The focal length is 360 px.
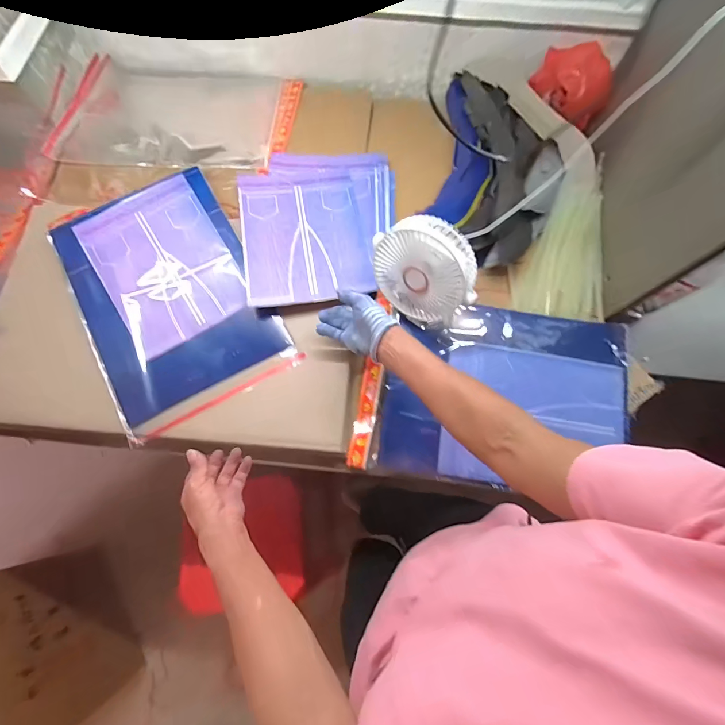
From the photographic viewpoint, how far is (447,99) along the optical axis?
0.828 metres

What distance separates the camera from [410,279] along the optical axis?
52.2 centimetres

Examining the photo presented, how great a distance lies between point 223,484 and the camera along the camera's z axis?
1.667 feet

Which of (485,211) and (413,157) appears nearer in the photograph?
(485,211)

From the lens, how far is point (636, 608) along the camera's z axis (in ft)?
0.582

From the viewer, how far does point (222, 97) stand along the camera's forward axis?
31.18 inches

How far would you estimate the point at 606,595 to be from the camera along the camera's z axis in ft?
0.624

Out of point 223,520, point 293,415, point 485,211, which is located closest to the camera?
point 223,520

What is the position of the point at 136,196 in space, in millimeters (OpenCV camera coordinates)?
(-408, -299, 657)

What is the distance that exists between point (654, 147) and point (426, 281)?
0.420m

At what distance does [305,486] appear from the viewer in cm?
88.8

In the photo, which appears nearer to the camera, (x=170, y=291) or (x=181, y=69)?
(x=170, y=291)

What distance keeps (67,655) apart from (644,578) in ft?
4.356

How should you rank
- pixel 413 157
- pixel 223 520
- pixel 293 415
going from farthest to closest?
pixel 413 157 > pixel 293 415 > pixel 223 520

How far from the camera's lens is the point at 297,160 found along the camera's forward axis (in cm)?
72.9

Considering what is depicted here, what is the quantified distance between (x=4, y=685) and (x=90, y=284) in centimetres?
87.3

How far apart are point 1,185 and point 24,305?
1.141 feet

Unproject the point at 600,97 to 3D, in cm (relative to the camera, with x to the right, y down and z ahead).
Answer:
(44.3, -49.4, 67.9)

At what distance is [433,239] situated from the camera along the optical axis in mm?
469

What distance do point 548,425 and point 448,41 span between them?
796 millimetres

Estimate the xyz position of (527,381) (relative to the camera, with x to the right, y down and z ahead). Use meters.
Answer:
(0.267, 0.030, 0.588)

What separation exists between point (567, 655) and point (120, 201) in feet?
2.774

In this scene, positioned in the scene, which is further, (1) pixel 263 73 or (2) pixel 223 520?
(1) pixel 263 73
